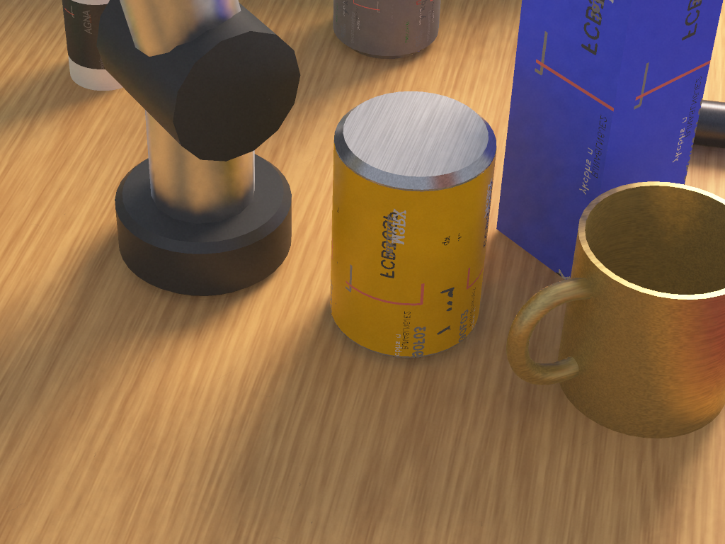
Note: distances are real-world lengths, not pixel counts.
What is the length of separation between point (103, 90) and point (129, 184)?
0.142 meters

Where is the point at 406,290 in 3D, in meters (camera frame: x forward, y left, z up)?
(0.722, -0.020, -0.009)

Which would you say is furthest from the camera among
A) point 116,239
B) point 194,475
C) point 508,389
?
point 116,239

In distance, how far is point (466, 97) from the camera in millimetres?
925

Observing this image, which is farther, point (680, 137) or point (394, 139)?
point (680, 137)

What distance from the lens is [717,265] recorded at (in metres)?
0.735

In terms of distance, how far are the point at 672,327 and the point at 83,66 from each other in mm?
405

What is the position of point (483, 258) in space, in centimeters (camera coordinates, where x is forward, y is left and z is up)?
(74.3, -5.7, 0.6)

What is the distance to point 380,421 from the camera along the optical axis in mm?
724

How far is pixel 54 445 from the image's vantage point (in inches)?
27.81

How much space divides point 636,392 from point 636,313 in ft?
0.150

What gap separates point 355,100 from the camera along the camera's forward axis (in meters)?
0.919

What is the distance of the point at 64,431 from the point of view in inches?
28.06

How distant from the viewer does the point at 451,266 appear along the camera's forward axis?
0.719m

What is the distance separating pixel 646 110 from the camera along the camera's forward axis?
2.426ft

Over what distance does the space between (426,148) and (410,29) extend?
0.253m
